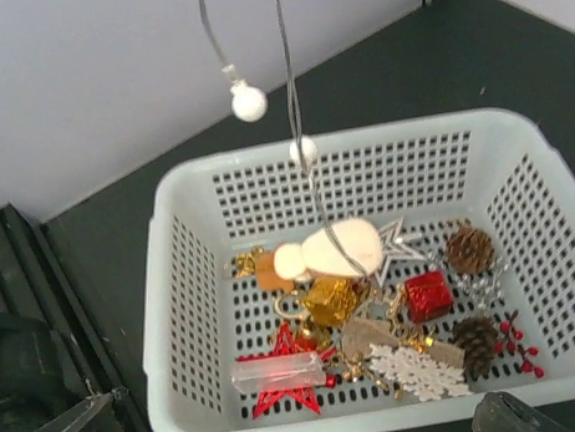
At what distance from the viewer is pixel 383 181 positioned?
0.49 meters

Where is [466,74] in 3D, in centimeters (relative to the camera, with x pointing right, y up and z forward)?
(23.7, 18.7, 65.8)

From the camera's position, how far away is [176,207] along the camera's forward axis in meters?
0.45

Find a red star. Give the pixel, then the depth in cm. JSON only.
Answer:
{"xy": [304, 399], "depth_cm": 40.8}

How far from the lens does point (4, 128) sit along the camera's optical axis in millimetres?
546

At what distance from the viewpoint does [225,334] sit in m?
0.45

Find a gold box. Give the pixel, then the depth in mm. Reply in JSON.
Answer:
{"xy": [331, 300], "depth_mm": 413}

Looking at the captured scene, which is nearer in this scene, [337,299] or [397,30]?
[337,299]

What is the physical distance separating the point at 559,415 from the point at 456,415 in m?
0.15

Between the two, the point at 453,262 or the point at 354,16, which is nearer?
the point at 453,262

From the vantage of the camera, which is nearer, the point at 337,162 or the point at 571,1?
the point at 337,162

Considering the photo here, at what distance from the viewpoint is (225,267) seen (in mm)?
503

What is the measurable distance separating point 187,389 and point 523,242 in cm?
31.9

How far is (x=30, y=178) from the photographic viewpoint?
600mm

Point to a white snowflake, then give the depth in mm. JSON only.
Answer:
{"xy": [415, 372], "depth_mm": 380}

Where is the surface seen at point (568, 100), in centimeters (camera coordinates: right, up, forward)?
(34.5, 14.2, 60.5)

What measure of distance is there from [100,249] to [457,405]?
420mm

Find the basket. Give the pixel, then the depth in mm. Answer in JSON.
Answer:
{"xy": [172, 310], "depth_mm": 380}

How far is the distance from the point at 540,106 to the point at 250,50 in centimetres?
38.3

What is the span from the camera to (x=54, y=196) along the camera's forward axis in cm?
63.5

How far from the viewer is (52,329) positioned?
0.49m

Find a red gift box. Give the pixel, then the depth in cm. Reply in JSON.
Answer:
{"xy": [428, 295], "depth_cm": 42.2}
